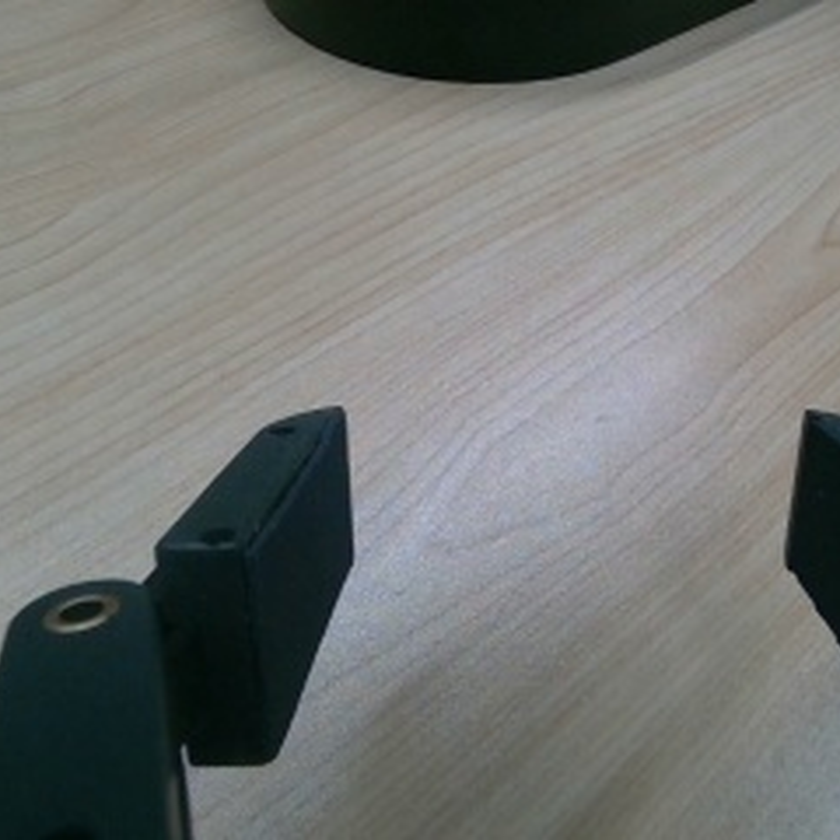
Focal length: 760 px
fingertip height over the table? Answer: 2.8 cm
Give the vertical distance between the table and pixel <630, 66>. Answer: 0.0 cm
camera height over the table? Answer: 12.3 cm
